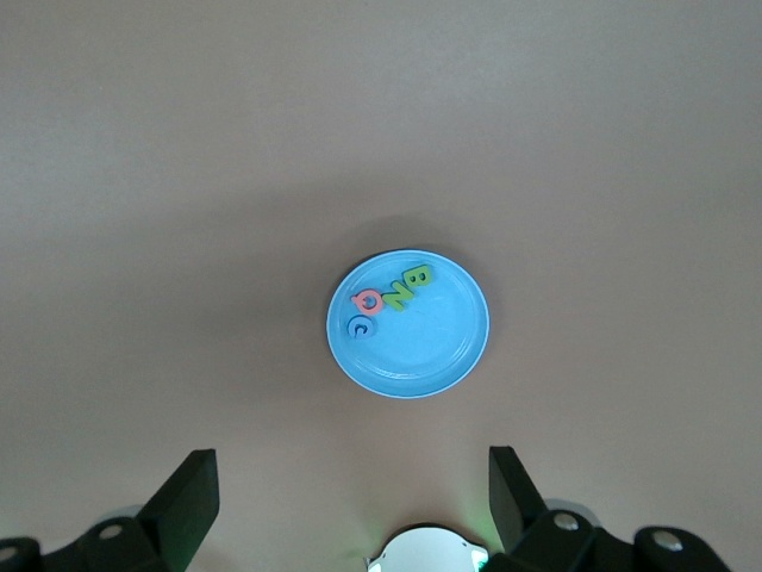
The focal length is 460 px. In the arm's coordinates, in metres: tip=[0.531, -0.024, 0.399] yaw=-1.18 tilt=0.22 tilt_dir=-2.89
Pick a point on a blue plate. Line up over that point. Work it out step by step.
Blue plate: pixel (408, 315)
Where the gripper would land: (381, 227)
Gap right in the image ≈ 0.033 m
Gap up in the image ≈ -0.111 m
Image right, in the arm's axes = (cos(yaw), sin(yaw)) = (cos(-1.18), sin(-1.18)) = (0.381, -0.925)
Image up, in the arm's axes = (-sin(yaw), cos(yaw)) = (0.925, 0.381)
Move = gap right × image right + gap up × image up = 0.033 × (0.381, -0.925) + (-0.111) × (0.925, 0.381) = (-0.090, -0.073) m
New position = tip + move = (0.531, -0.024) + (-0.090, -0.073) = (0.441, -0.097) m
Length of the move = √((-0.090)² + (-0.073)²) = 0.116 m
Lined up to begin with (within 0.02 m)? 0.116 ≥ 0.02, so no
